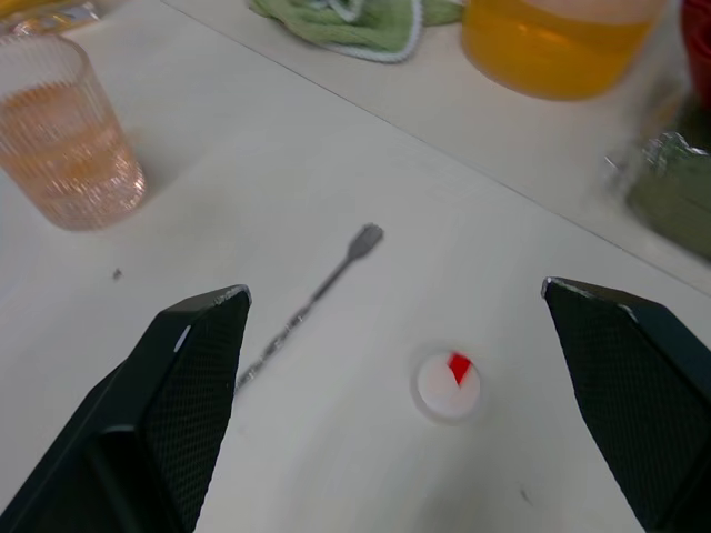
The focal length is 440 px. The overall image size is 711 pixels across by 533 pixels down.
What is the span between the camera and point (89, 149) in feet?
0.802

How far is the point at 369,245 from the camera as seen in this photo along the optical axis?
29.3 cm

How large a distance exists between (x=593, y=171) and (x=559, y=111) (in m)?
0.073

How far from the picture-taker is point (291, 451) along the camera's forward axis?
222mm

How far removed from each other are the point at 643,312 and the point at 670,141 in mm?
267

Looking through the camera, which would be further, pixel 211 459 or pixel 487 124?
pixel 487 124

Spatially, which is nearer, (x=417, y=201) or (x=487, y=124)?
(x=417, y=201)

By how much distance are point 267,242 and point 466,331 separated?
0.139m

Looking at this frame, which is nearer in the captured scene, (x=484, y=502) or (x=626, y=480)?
(x=626, y=480)

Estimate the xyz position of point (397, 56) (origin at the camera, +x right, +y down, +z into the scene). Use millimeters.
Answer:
(38, -189, 398)

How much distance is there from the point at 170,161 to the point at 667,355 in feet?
1.072

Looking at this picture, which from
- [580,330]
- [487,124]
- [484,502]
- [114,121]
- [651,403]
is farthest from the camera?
[487,124]

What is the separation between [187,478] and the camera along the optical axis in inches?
2.65

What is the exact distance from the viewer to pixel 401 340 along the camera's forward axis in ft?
0.847

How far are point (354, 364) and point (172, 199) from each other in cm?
17.2

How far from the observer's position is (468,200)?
1.054 ft

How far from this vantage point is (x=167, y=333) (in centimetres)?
7.0

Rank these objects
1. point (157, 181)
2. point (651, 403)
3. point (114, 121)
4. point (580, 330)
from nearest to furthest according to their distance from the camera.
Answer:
point (651, 403) < point (580, 330) < point (114, 121) < point (157, 181)

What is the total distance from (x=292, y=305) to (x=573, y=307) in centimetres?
19.5

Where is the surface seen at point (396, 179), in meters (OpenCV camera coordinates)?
(0.030, -0.062, 0.328)

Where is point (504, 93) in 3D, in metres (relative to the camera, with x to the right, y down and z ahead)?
(0.135, -0.152, 0.391)

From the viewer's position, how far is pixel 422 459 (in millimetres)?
224

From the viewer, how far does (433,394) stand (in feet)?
0.776
